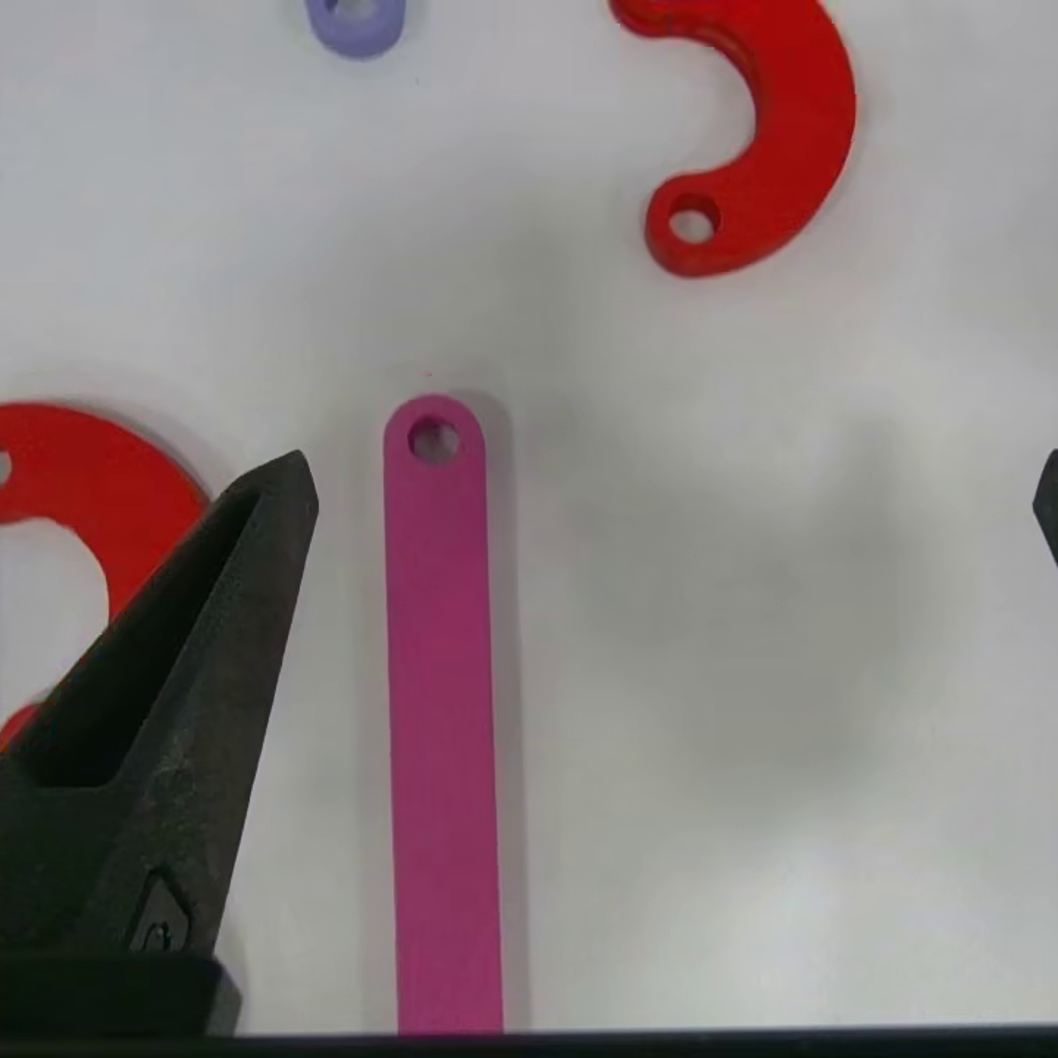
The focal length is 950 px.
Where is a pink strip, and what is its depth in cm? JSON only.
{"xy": [447, 898], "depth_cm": 16.1}
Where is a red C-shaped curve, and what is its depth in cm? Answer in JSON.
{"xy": [760, 196], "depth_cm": 18.0}
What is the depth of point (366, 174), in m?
0.180
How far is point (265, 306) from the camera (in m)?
0.176
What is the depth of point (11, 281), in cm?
17.3
